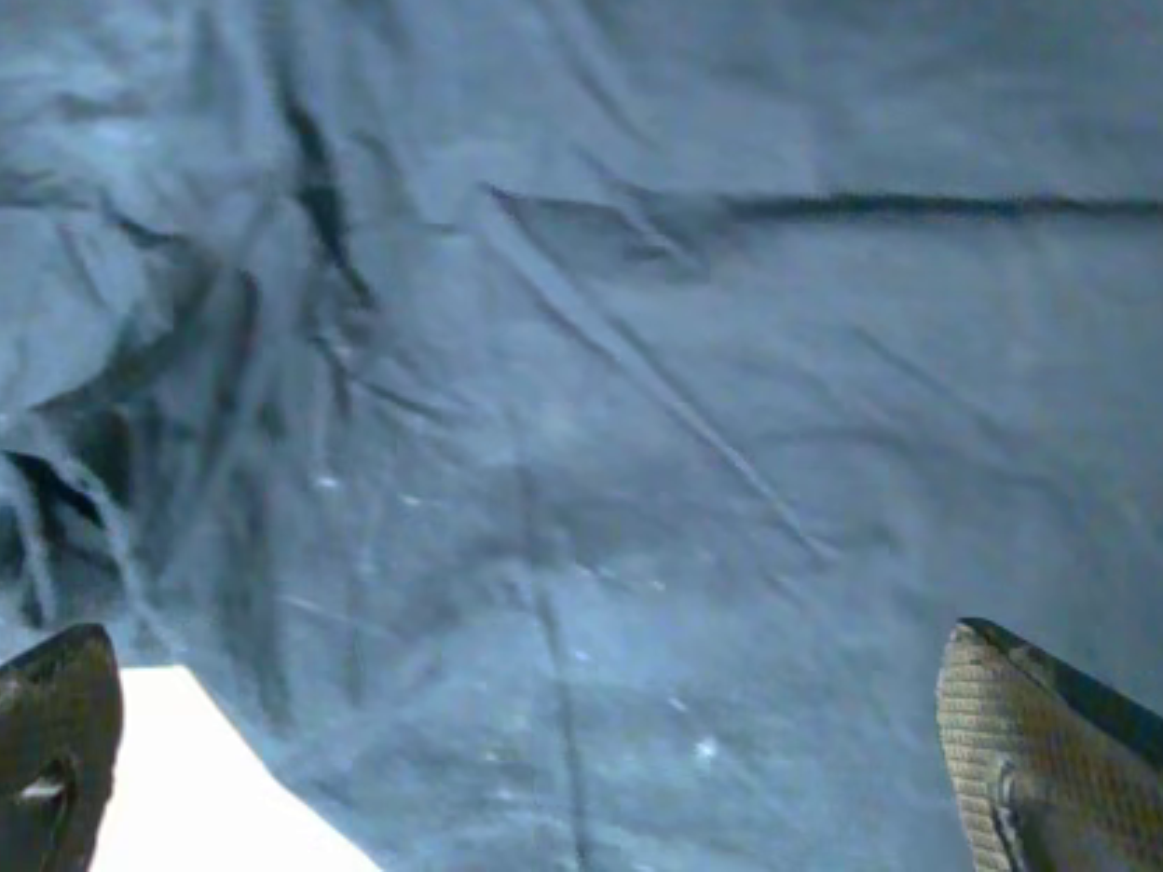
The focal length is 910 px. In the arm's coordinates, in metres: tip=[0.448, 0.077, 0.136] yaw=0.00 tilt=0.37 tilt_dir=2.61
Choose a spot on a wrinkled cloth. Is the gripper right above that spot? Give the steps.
Wrinkled cloth: pixel (510, 294)
Where the gripper would land: (708, 369)
Offset right in the image ≈ -0.053 m
Offset up in the image ≈ 0.016 m
Image right, in the arm's axes = (cos(yaw), sin(yaw)) = (cos(0.00), sin(0.00)) = (1.000, 0.000)
Image up, in the arm's axes = (-sin(yaw), cos(yaw)) = (0.000, 1.000)
Move = offset right × image right + offset up × image up = -0.053 × (1.000, 0.000) + 0.016 × (0.000, 1.000) = (-0.053, 0.016) m
Target = tip + move = (0.448, 0.077) + (-0.053, 0.016) = (0.395, 0.093) m
Length of the move = √((-0.053)² + 0.016²) = 0.055 m
Lined up (within 0.02 m)? 0.055 ≥ 0.02, so no
